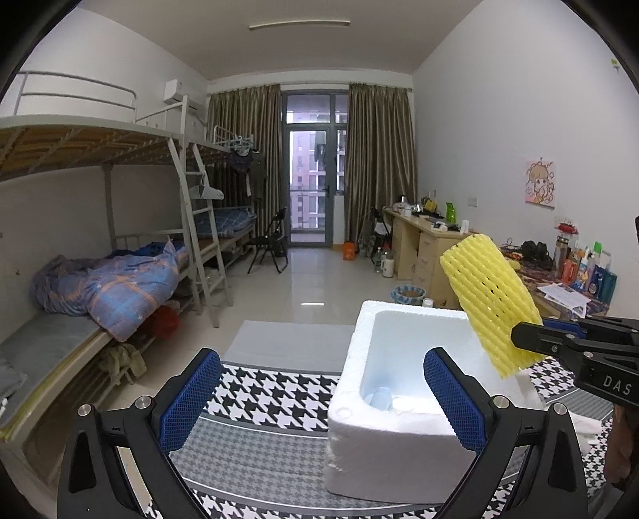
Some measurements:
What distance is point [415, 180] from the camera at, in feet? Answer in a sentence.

Its depth is about 11.2ft.

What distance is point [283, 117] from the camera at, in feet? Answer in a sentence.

Its depth is about 10.7ft.

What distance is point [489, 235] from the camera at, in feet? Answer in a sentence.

Its depth is about 5.7ft.

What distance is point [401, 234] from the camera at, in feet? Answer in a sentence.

Its depth is about 8.5ft.

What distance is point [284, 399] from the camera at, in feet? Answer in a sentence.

Its depth is about 1.1ft.

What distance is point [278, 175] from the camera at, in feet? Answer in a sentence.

Its depth is about 11.4ft.

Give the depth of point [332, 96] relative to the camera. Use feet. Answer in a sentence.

Its depth is about 10.3ft.

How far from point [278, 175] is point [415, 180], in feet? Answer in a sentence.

I get 6.9ft.

